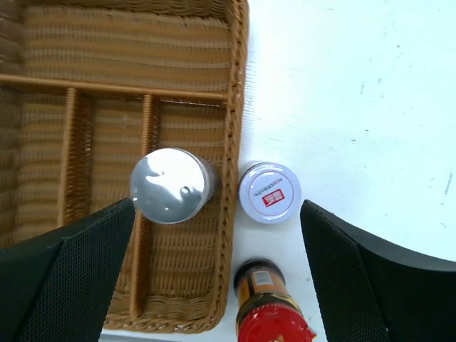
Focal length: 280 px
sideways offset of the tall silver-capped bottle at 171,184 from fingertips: Left 3.7 cm.
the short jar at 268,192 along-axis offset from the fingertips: 7.9 cm.
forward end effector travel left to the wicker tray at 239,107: 16.5 cm.
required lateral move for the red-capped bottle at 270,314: Right.
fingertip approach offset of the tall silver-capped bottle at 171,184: 4.5 cm.
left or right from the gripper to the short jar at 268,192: Right.
